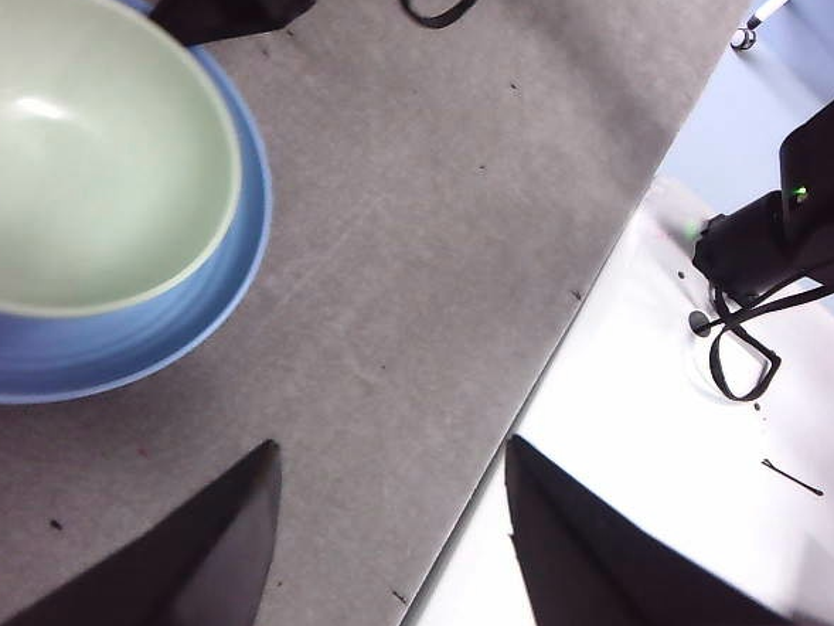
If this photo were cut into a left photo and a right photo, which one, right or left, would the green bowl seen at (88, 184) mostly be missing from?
Right.

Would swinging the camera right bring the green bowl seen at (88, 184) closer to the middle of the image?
No.

